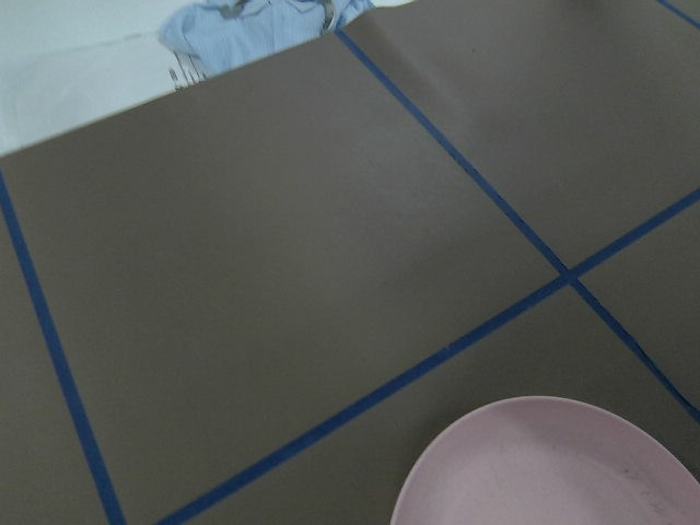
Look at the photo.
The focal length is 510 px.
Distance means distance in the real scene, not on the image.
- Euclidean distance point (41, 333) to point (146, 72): 41.2 cm
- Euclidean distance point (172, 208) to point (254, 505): 26.6 cm
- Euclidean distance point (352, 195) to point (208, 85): 20.8 cm
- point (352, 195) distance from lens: 48.1 cm
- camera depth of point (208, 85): 54.3 cm
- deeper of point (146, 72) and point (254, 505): point (146, 72)
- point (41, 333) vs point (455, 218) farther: point (455, 218)
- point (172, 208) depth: 46.7 cm
